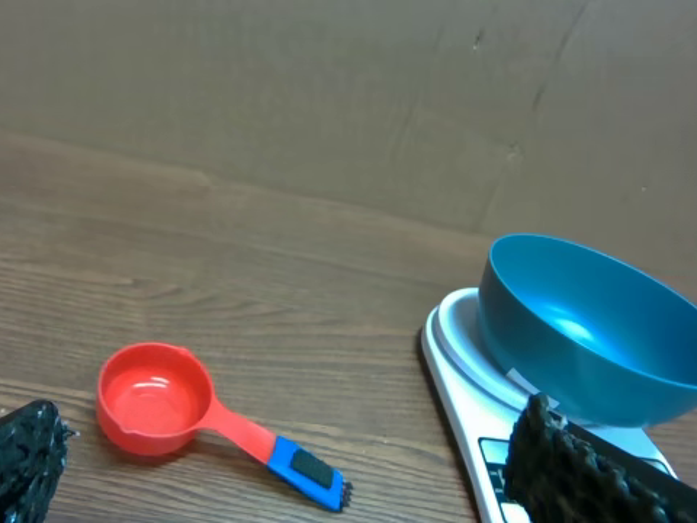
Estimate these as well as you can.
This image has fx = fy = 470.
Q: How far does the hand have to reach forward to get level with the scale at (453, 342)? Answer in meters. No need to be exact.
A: Depth-wise, along the approach, the scale at (453, 342) lies in front of the fingers by 0.22 meters.
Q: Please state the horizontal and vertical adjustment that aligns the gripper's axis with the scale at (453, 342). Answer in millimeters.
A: The in-plane displacement from the gripper axis to the scale at (453, 342) amounts to 119 millimeters right and 137 millimeters down.
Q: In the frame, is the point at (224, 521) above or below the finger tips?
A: In the frame, the point at (224, 521) is below the finger tips.
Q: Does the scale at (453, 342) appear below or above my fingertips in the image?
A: In the image, the scale at (453, 342) is above the fingertips.
